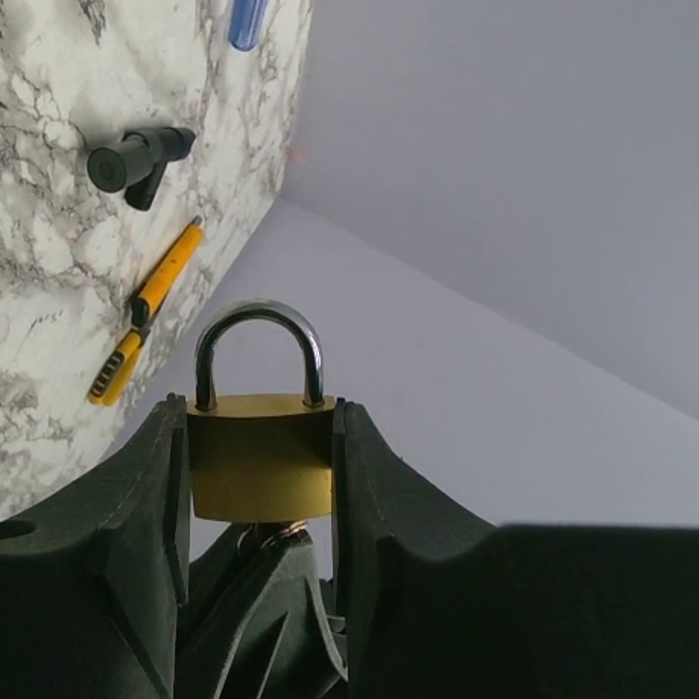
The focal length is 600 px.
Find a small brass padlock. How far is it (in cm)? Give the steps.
Position in the image: (260, 447)
Opposite edges: (261, 300), (261, 521)
Apparent size = 521 - 300 = 221 px
Physical size ~ 5.4 cm
Distance = focal length * physical size / apparent size = 600 * 5.4 / 221 = 14.7 cm
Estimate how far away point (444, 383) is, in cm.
91.4
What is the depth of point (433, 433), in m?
0.885
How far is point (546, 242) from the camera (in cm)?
77.5
